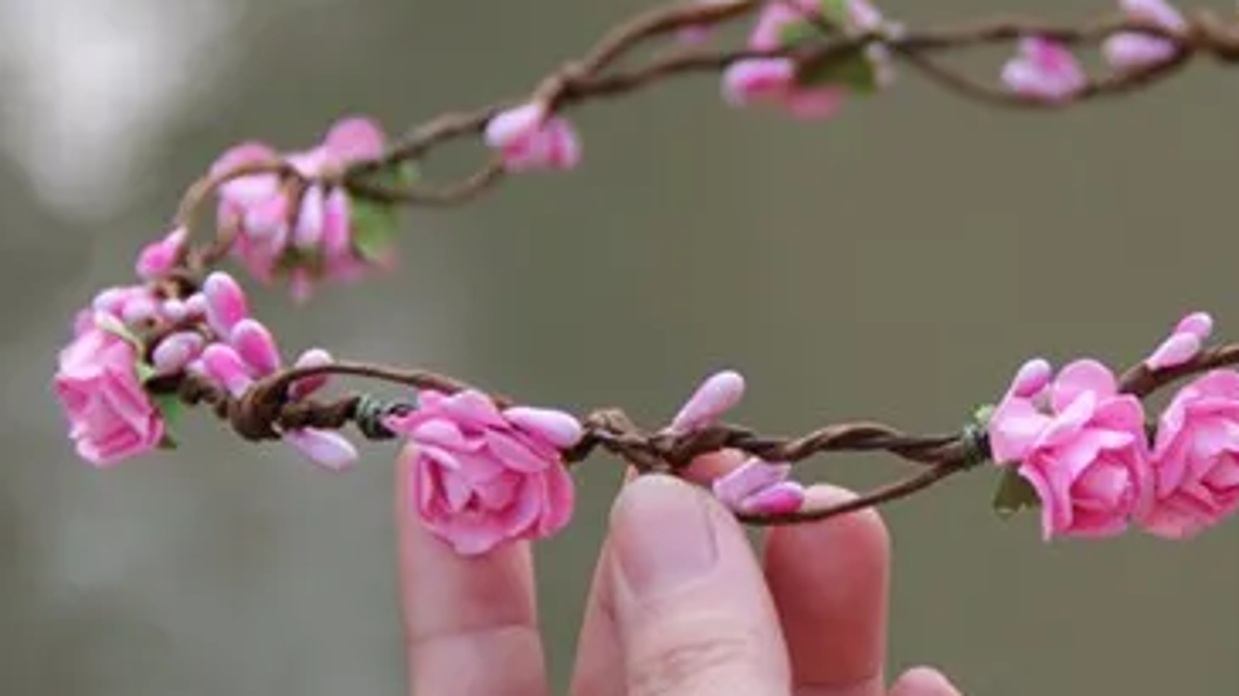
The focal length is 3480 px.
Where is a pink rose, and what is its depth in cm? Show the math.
Location: (1077, 449)
Edges: (1047, 385), (1118, 531)
Span in the image = √((1118 − 1047)² + (531 − 385)²) = 162 px
Actual span ≈ 1.7 cm
Depth = focal length × actual span ÷ span in the image = 3480 × 1.7 ÷ 162 = 36.5 cm
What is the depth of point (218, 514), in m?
0.53
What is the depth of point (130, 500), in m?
0.53
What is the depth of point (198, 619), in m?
0.53
